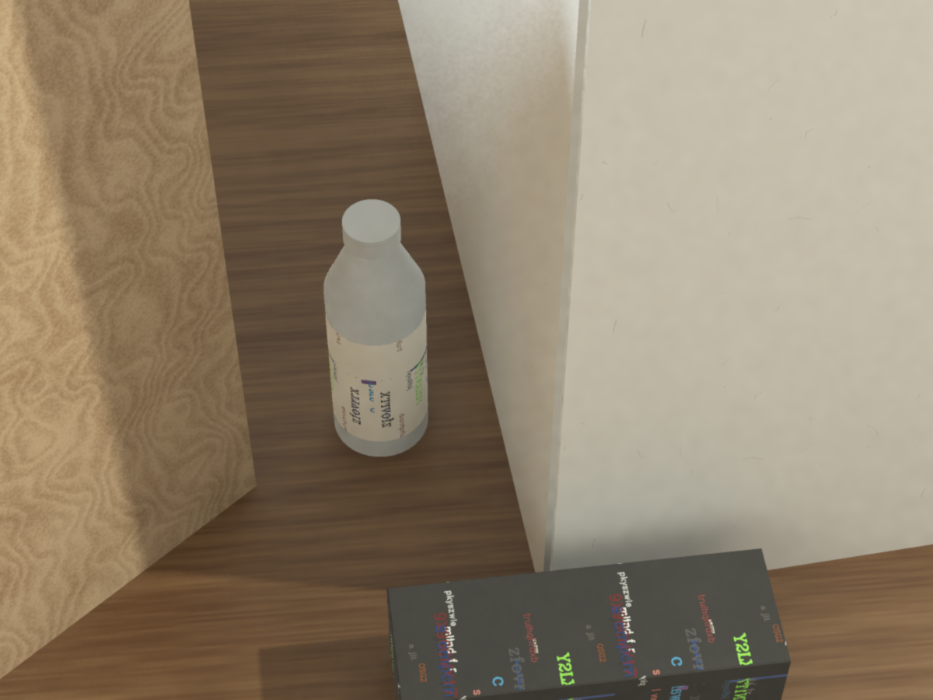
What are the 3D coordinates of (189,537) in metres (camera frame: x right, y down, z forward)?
(-0.154, 0.104, 1.107)

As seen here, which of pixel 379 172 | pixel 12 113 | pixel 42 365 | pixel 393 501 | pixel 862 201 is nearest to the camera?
pixel 12 113

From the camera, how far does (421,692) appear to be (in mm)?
971

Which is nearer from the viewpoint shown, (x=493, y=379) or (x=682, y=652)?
(x=682, y=652)

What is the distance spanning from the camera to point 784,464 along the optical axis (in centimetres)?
101.6

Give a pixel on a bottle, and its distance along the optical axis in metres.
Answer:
[376, 334], 1.055 metres

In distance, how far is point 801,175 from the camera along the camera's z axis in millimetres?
843

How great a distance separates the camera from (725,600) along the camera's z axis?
100.3cm

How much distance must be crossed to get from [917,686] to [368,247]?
0.368 meters

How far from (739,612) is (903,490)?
124 mm

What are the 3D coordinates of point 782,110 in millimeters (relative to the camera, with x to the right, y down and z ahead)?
(128, -97, 810)

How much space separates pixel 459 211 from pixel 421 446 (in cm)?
15.1

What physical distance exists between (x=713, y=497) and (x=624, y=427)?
0.090 meters

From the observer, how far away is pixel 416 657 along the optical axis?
98.3 cm

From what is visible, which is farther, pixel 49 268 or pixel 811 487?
pixel 811 487

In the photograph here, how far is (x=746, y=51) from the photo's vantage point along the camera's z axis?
0.780 meters

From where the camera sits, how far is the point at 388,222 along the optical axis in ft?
3.360

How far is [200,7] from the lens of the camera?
1.377 metres
